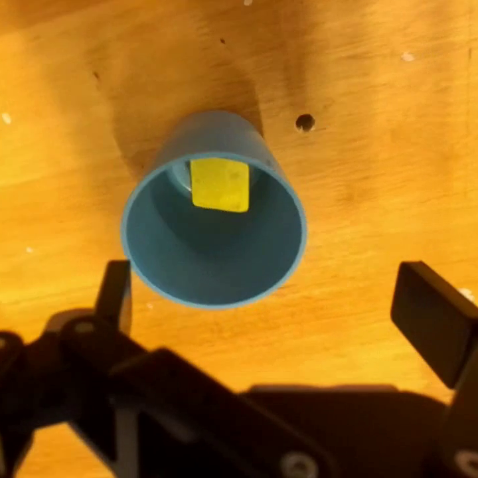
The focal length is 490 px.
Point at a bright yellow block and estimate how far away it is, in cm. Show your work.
Pixel: (220, 185)
Endpoints: (190, 185), (249, 185)
Size in pixels = 249 − 190 = 59 px
Real size ≈ 2.9 cm
Distance = focal length × real size ÷ size in pixels = 490 × 2.9 ÷ 59 = 24.1 cm
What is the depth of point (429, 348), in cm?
14.0
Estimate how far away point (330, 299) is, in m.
0.32
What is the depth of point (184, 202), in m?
0.27
